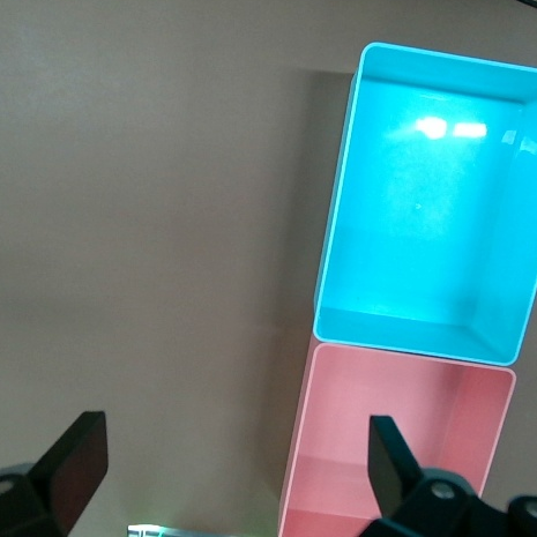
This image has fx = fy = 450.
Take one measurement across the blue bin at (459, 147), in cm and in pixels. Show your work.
Actual size ≈ 32.3 cm
Edges: (425, 353), (476, 59)
Size in pixels = √((476 − 425)² + (353 − 59)²) = 298 px
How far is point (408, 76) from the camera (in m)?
0.52
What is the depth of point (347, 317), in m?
0.58
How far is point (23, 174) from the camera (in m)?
0.57
